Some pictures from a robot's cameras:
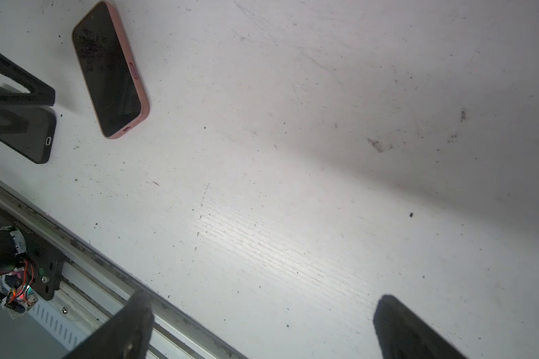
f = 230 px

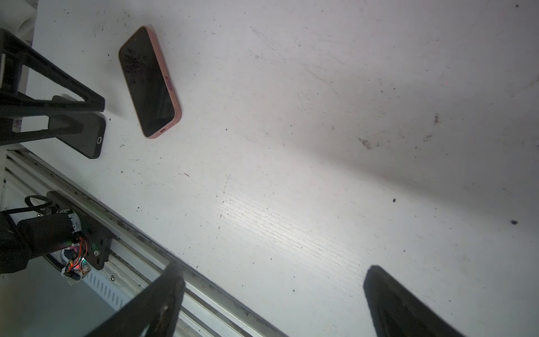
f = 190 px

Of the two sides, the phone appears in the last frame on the left.
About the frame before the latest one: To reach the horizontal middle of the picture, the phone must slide right.
